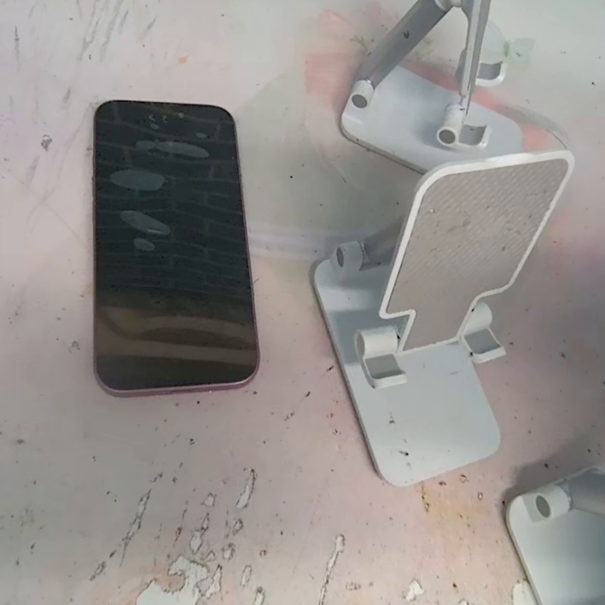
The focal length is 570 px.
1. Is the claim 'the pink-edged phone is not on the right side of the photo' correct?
Yes
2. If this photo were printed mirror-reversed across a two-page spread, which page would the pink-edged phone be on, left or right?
Right
